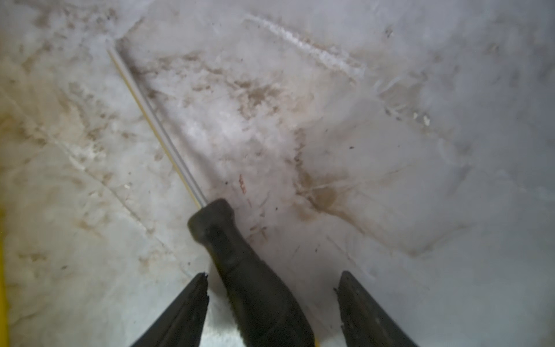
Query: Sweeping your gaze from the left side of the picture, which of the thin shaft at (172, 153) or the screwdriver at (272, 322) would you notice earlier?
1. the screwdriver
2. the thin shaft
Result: 2. the thin shaft
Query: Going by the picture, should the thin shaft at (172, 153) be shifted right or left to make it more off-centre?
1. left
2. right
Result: 1. left
